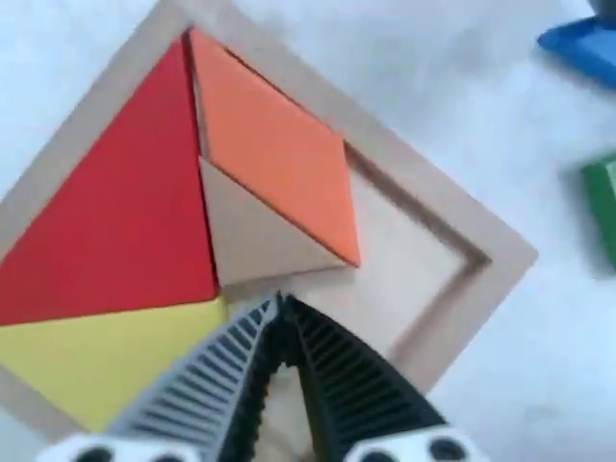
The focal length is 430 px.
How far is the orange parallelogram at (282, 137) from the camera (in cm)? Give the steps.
Actual span ≈ 2.5 cm
Opposite edges: (244, 187), (304, 110)
Apparent span = sqrt((304 - 244)^2 + (187 - 110)^2) = 98 px
Distance from the camera = focal length * actual span / apparent span = 430 * 2.5 / 98 = 11.0 cm
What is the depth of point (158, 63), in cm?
11.3
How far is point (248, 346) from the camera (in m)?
0.103
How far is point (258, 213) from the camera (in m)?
0.113
